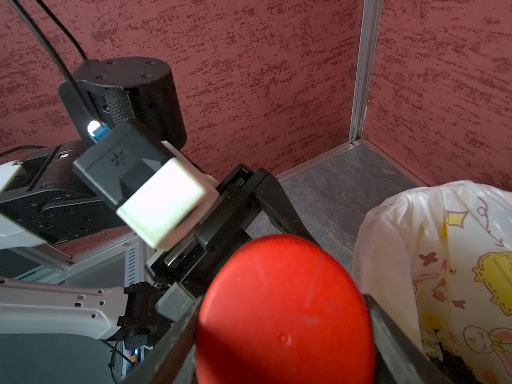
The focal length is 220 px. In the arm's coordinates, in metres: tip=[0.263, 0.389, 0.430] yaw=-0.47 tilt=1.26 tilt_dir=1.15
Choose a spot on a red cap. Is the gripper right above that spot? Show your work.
Red cap: at (286, 316)
Going straight down, the gripper lands at: (282, 311)
Gap right in the image ~ 0.004 m
Gap up in the image ~ -0.008 m
Image right, in the arm's axes = (cos(yaw), sin(yaw)) = (cos(-0.47), sin(-0.47)) = (0.892, -0.453)
Image up, in the arm's axes = (-sin(yaw), cos(yaw)) = (0.453, 0.892)
Move = gap right * image right + gap up * image up = 0.004 * (0.892, -0.453) + (-0.008) * (0.453, 0.892) = (0.000, -0.009) m
New position = tip + move = (0.263, 0.389) + (0.000, -0.009) = (0.263, 0.380) m
Length of the move = sqrt(0.000**2 + (-0.009)**2) = 0.009 m
Lined up (within 0.02 m)? 0.009 < 0.02, so yes
